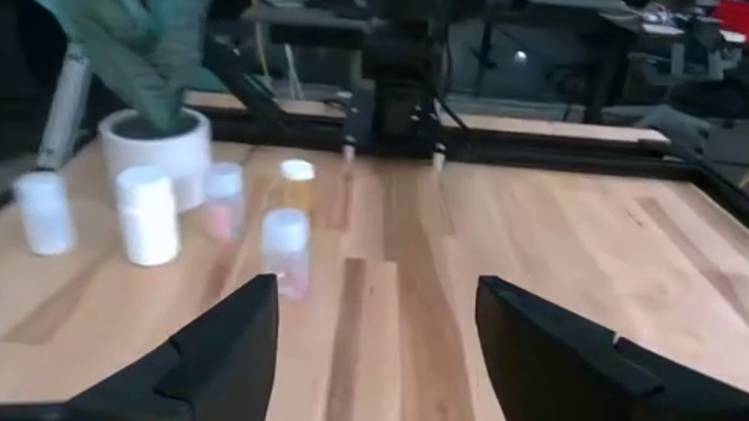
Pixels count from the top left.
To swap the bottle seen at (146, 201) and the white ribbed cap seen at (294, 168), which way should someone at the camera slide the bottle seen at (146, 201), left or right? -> right
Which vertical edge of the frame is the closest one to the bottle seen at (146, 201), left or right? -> left
